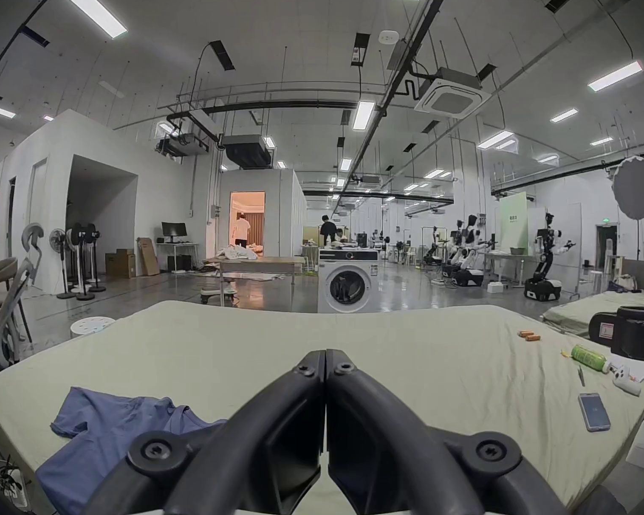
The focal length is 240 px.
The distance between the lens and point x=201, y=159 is 6.3 m.
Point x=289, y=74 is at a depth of 5.2 m.
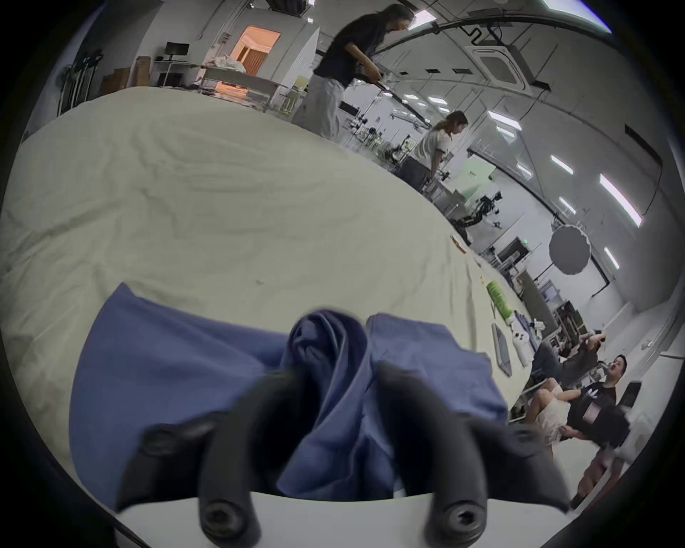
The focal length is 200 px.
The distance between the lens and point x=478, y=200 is 3.7 m.
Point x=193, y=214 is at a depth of 0.2 m.
